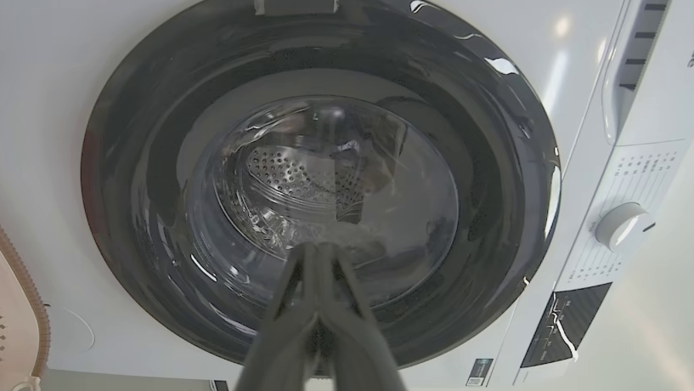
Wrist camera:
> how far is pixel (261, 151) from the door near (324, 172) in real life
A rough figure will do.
8 centimeters
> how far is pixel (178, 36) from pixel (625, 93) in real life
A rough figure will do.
41 centimeters
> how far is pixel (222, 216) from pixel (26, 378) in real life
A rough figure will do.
31 centimeters
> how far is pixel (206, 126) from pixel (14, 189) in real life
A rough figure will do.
24 centimeters
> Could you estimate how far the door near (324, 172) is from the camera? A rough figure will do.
50 centimeters
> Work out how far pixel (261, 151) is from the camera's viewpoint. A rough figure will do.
47 centimeters
